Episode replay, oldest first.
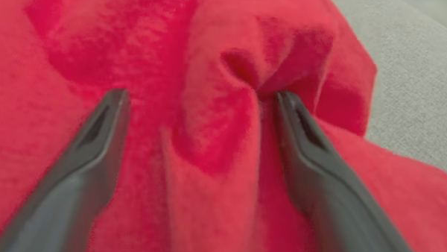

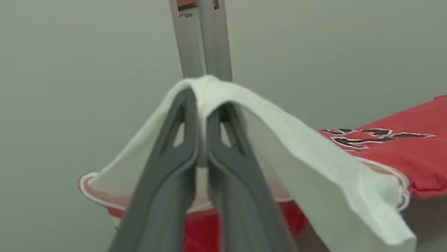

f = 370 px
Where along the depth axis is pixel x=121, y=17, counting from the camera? roughly 0.445 meters
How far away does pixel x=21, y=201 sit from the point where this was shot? roughly 0.497 meters
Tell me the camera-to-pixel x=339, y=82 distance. roughly 0.650 meters
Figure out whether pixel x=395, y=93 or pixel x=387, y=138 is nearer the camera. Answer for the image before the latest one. pixel x=387, y=138
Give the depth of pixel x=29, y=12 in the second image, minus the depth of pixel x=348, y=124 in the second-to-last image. 0.276 meters
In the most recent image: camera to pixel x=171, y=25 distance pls roughly 0.478 meters
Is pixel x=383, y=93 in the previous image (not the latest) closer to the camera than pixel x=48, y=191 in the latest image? yes
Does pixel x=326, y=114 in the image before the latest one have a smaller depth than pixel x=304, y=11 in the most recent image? yes
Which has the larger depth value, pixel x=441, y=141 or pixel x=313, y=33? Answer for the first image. pixel x=441, y=141
